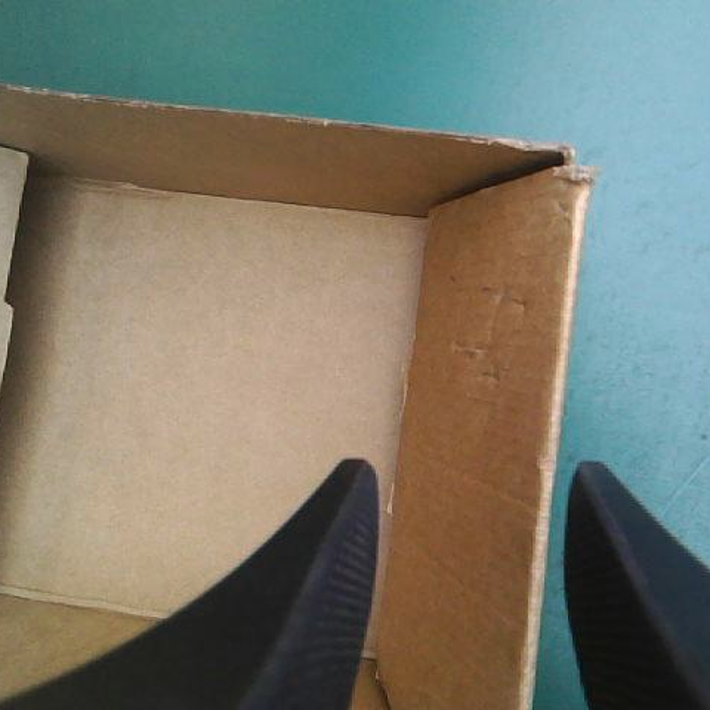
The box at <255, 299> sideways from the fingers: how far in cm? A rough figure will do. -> Just about 9 centimeters to the left.
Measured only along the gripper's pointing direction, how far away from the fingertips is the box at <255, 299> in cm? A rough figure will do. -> Looks like 18 centimeters.
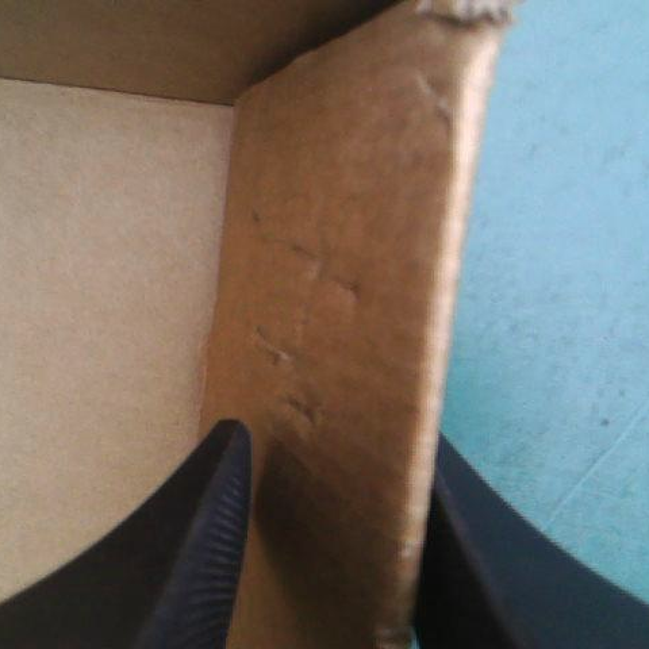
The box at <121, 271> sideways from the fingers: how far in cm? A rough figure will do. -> Just about 6 centimeters to the left.
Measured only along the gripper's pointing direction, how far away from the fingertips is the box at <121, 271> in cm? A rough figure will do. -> Looks like 8 centimeters.
